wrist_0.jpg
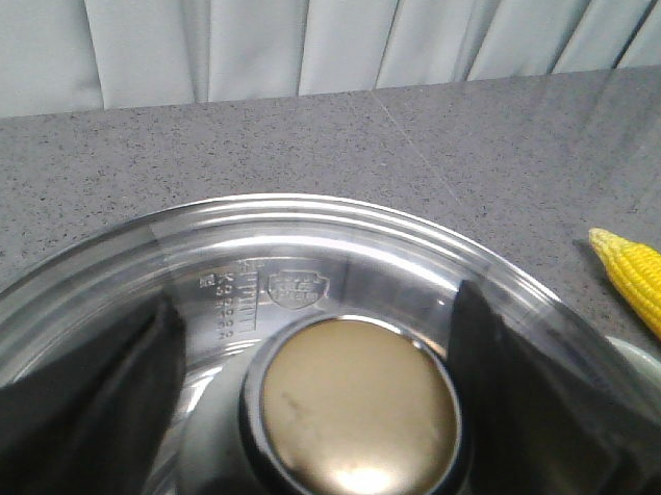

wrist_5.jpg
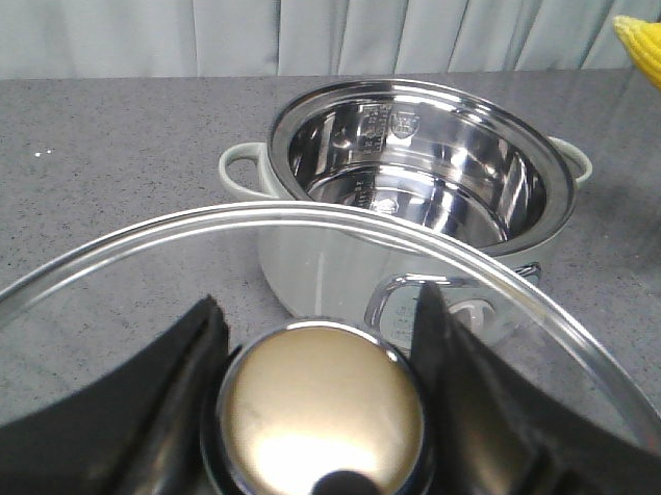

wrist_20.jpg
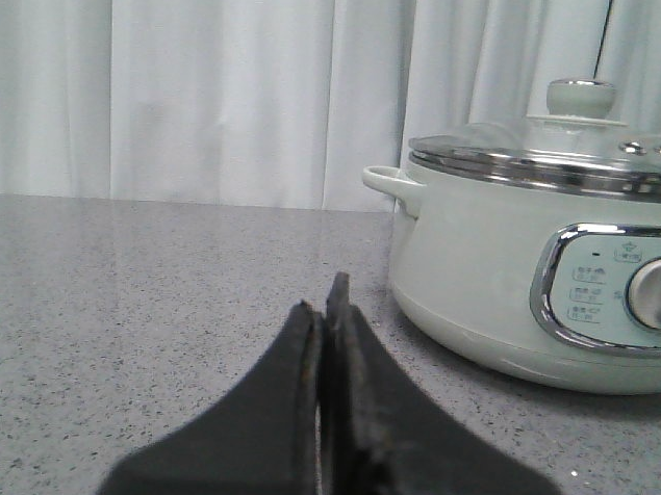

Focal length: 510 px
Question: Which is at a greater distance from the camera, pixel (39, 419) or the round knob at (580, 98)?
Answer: round knob at (580, 98)

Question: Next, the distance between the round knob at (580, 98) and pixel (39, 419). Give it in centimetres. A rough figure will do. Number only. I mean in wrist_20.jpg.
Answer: 39

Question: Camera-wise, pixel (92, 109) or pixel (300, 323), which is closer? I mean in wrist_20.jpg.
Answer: pixel (300, 323)

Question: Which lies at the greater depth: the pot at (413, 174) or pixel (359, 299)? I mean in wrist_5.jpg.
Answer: pot at (413, 174)

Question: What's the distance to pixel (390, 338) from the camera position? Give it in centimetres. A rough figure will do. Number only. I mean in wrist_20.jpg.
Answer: 39

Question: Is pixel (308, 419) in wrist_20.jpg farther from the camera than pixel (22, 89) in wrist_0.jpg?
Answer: No.

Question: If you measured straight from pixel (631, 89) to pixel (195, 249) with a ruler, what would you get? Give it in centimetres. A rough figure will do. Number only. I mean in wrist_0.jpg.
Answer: 69

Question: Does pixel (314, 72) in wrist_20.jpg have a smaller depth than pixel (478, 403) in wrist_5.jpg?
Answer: No.

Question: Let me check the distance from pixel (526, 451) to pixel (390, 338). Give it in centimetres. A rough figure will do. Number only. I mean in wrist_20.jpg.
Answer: 13

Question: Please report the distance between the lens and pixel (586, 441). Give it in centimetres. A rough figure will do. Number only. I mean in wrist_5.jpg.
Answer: 7

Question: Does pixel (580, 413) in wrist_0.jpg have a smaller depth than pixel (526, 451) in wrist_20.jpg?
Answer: Yes.

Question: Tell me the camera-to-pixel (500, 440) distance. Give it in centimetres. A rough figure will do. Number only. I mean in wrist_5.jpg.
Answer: 8

